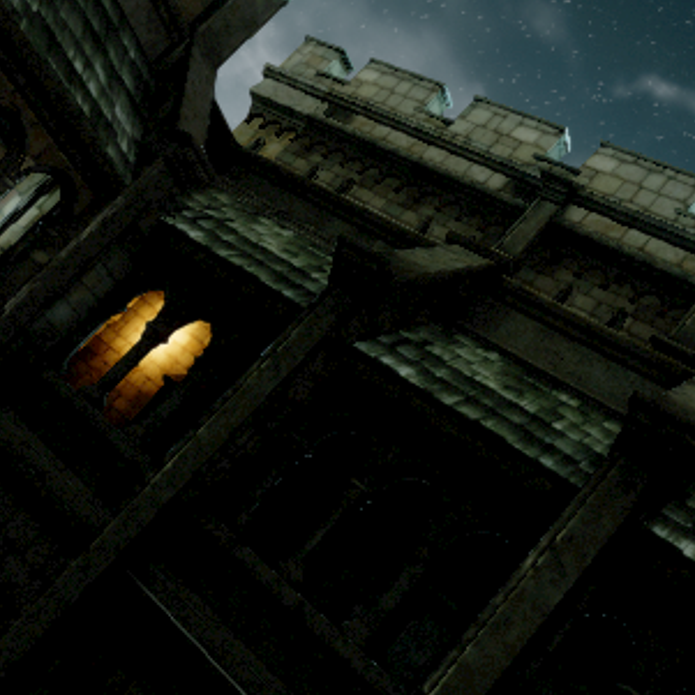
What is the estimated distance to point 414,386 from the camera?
8164 mm

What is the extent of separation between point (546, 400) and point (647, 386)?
4.23 ft

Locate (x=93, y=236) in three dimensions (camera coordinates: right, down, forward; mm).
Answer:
(-3193, -1312, 9456)

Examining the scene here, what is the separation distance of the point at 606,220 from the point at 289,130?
7.65m

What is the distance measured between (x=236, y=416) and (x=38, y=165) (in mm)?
3986

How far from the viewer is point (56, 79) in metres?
8.38

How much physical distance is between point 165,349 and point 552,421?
913 cm

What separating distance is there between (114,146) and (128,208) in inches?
29.3

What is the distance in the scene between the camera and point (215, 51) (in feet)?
36.9

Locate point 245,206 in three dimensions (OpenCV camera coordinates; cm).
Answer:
(-150, -196, 1112)

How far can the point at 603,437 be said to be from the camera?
7599mm

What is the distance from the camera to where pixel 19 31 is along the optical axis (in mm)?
7961

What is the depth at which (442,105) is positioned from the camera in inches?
670

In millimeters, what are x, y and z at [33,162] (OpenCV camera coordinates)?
(-3665, -2070, 8891)

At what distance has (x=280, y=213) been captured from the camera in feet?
37.0

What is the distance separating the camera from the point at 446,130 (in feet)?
52.5

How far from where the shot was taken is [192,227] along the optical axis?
9861mm
